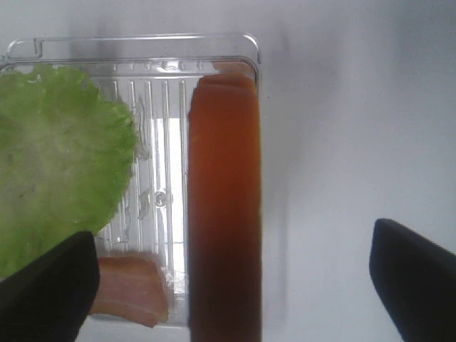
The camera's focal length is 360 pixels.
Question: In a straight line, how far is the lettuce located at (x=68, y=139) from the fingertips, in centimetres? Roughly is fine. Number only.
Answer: 13

